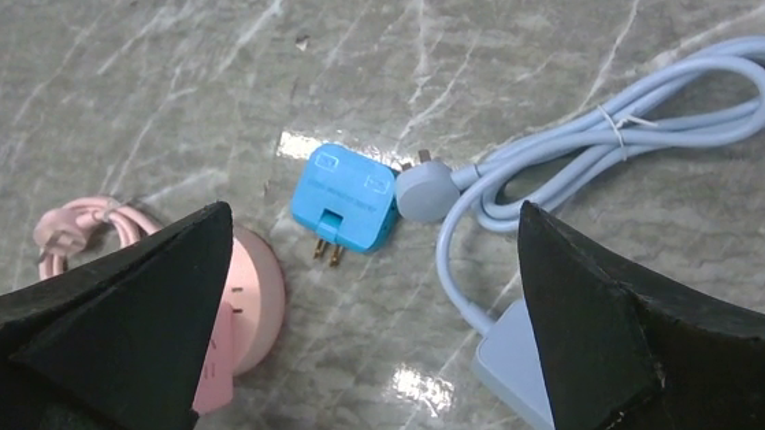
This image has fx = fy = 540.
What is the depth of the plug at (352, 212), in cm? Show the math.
Physical size ≈ 6.8 cm
Edges: (296, 187), (391, 230)
Size in the image = √((391 - 296)² + (230 - 187)²) = 104 px
Depth = focal length × physical size / size in the image = 540 × 6.8 / 104 = 35.3 cm
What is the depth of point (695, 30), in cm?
29.6
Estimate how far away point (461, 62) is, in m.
0.34
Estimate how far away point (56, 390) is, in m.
0.07
